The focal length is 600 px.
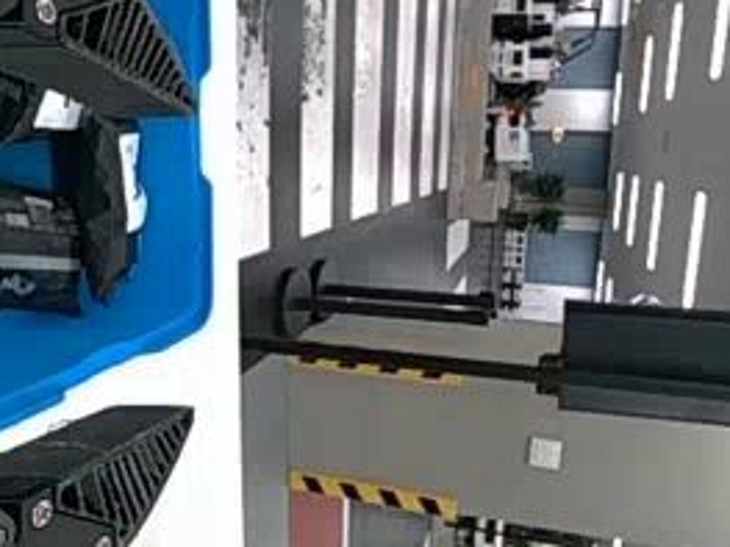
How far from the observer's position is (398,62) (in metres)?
4.10

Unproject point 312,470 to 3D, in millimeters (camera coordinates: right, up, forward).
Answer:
(-239, -913, 2818)

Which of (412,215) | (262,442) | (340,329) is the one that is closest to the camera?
(262,442)

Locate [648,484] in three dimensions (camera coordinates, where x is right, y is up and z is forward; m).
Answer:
(1.152, -0.859, 2.378)

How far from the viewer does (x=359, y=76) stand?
11.060 feet

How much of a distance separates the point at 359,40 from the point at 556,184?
799.1cm

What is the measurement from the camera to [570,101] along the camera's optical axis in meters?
10.14

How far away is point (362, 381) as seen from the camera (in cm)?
266.6

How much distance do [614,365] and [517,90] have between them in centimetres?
870.8

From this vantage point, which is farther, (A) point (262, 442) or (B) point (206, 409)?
(A) point (262, 442)

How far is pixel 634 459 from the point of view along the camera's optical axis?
2.38 m

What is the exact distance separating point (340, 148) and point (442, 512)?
6.127 feet

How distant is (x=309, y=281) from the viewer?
9.370ft

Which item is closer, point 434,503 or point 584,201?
point 434,503

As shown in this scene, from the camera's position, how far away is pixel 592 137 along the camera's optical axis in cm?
1017.2

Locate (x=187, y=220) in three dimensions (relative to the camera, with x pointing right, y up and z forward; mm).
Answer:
(-138, 42, 479)

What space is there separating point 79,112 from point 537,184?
1085.7 centimetres

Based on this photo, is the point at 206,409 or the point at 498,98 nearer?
the point at 206,409

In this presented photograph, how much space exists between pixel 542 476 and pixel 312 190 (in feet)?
5.41

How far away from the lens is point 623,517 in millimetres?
2432

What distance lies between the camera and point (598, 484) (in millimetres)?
2437

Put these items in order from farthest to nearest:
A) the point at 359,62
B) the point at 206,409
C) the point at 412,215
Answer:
1. the point at 412,215
2. the point at 359,62
3. the point at 206,409

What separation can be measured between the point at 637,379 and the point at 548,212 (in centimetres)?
947.1
